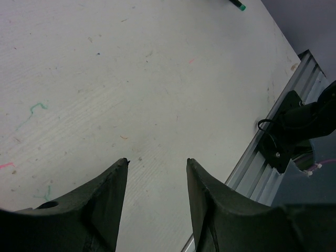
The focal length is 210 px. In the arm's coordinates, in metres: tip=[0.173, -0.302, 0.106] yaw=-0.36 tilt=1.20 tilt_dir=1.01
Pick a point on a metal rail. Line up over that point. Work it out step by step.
Metal rail: pixel (258, 173)
Spot straight below the gripper: (122, 172)
Offset right in the picture ~ 0.231 m
Offset up in the picture ~ 0.008 m
Picture right, in the arm's axes = (cos(yaw), sin(yaw)) = (cos(-0.36), sin(-0.36)) = (0.936, -0.352)
Picture up, in the arm's axes = (-sin(yaw), cos(yaw)) = (0.352, 0.936)
Move = offset right * picture right + offset up * picture up = 0.231 * (0.936, -0.352) + 0.008 * (0.352, 0.936) = (0.219, -0.074) m
New position = tip + move = (0.173, -0.302) + (0.219, -0.074) = (0.392, -0.376) m
Length of the move = sqrt(0.219**2 + (-0.074)**2) = 0.231 m
Lined up before moving (within 0.02 m)? 0.231 >= 0.02, so no
